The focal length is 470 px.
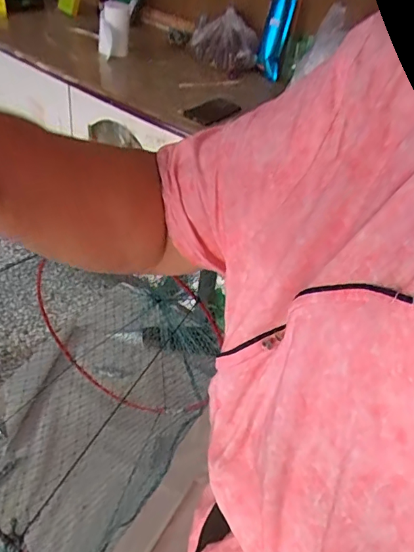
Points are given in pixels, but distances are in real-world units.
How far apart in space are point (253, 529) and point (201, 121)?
97.7 centimetres

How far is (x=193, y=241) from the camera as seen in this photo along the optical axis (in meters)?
0.312

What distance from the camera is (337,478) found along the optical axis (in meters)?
0.237

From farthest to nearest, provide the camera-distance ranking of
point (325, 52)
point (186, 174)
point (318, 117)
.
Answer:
1. point (325, 52)
2. point (186, 174)
3. point (318, 117)

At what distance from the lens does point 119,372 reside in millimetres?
601

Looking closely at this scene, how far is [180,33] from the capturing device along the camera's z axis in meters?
1.554

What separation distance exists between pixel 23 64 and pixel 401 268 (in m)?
1.401

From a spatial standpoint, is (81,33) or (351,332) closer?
(351,332)

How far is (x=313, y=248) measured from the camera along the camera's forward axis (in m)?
0.256

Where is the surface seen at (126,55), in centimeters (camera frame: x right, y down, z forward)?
(-25.6, -70.1, 151.4)

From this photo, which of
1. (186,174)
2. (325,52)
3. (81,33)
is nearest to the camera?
(186,174)

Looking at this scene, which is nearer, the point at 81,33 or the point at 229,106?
the point at 229,106

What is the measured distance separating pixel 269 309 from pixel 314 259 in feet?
0.131

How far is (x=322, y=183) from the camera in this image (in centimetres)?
25.6

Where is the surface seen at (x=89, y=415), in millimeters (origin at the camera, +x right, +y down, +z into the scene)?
(-155, 184, 608)

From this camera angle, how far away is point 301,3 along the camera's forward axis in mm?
1353

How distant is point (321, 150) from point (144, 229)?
11.6 cm

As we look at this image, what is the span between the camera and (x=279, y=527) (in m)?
0.265

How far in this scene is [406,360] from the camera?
0.218m

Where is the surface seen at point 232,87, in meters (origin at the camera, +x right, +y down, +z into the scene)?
(0.076, -0.555, 1.395)

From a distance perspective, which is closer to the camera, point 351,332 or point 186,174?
point 351,332

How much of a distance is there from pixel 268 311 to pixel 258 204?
0.207 feet

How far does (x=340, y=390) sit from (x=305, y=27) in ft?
4.562
